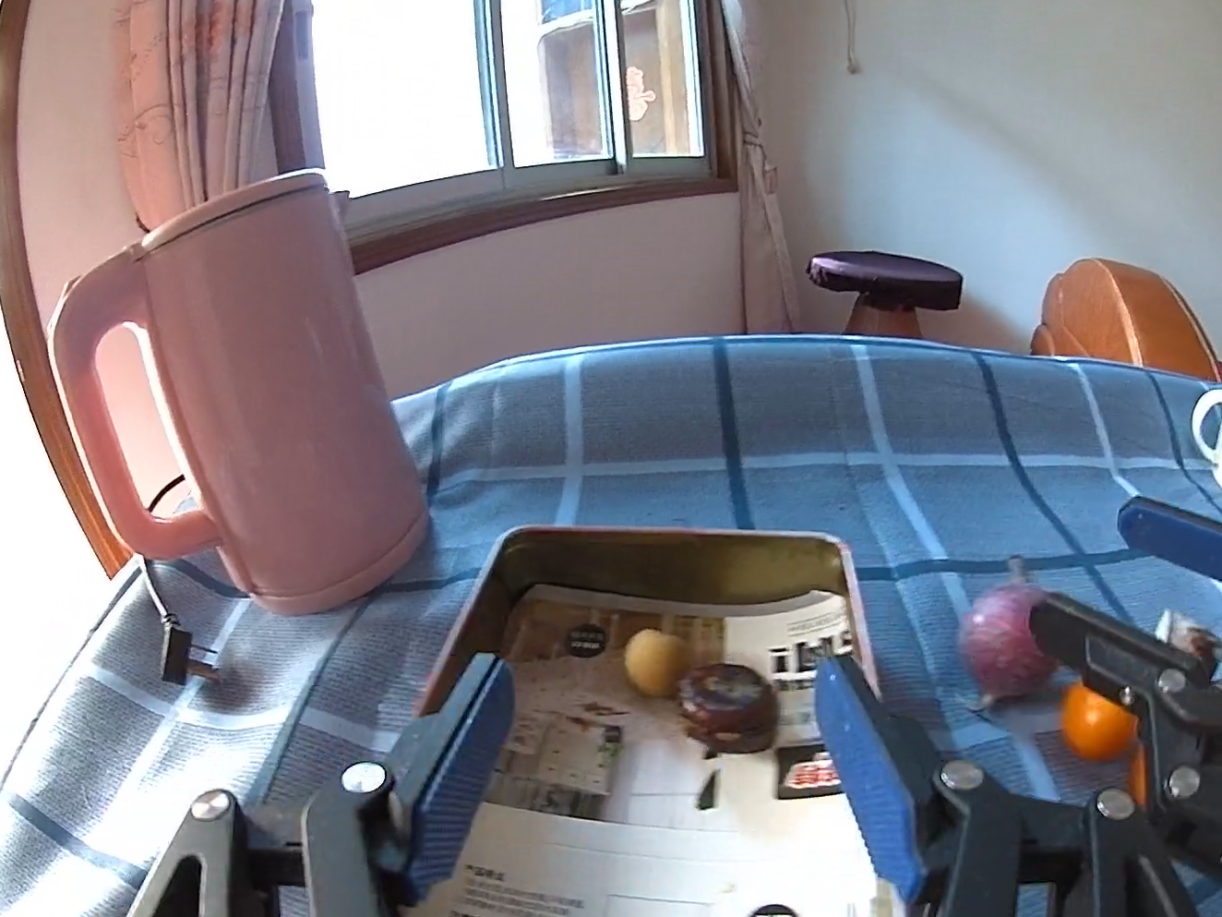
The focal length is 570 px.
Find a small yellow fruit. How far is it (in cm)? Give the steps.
Pixel: (659, 657)
Edges: (646, 696), (664, 634)
Apparent size = √((664 - 646)² + (696 - 634)²) = 65 px
Real size ≈ 2.6 cm
Depth = focal length × real size / apparent size = 570 × 2.6 / 65 = 22.8 cm
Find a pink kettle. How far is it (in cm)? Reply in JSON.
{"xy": [239, 298], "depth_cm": 19.1}
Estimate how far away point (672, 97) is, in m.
1.711
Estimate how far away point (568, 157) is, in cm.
139.3
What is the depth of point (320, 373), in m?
0.242
